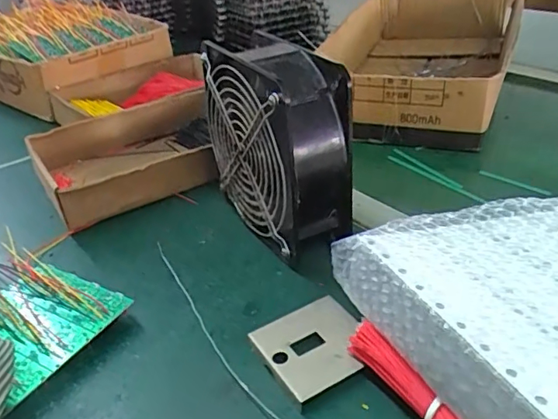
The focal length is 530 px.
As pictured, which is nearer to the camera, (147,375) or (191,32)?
(147,375)

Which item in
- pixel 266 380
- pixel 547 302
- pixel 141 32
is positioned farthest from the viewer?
pixel 141 32

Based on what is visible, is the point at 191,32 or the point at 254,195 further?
the point at 191,32

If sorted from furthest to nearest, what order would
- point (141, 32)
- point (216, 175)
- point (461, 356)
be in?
point (141, 32) → point (216, 175) → point (461, 356)

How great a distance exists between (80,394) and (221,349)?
0.090 metres

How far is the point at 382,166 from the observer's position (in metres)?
0.570

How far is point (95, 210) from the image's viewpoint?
47.8 centimetres

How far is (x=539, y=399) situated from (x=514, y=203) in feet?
0.598

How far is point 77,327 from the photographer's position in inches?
13.79

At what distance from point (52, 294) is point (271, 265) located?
6.40 inches

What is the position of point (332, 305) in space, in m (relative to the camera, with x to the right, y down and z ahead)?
(0.036, 0.065, 0.359)

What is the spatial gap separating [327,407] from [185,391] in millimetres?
88

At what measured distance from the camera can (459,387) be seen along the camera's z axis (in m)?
0.246

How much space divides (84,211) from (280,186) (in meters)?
0.201

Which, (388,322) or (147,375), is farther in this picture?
(147,375)

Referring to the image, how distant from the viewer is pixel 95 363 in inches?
13.57

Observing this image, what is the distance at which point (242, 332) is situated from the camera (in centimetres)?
35.3

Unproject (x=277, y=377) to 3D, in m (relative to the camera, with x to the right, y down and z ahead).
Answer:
(-0.001, 0.100, 0.316)

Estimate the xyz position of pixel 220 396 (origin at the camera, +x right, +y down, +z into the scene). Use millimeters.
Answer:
(-35, 112, 315)

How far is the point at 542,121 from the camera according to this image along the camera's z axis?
0.634 metres

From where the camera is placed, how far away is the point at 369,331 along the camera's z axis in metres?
0.309

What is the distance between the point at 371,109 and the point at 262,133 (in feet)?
0.847

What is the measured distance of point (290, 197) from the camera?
0.379 m
